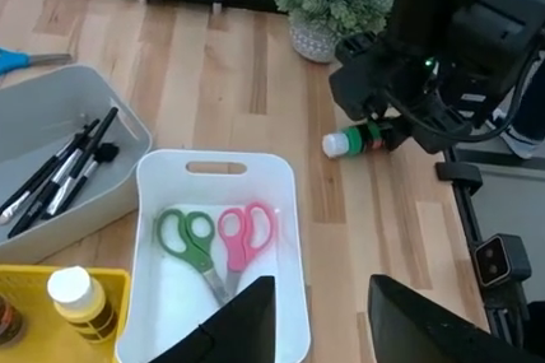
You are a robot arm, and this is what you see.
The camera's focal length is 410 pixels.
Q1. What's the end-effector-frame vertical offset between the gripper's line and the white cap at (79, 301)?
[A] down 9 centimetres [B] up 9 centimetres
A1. [A]

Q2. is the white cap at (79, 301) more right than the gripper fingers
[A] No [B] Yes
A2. [A]

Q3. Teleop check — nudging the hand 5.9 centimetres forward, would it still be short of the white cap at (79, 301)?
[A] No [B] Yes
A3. [B]

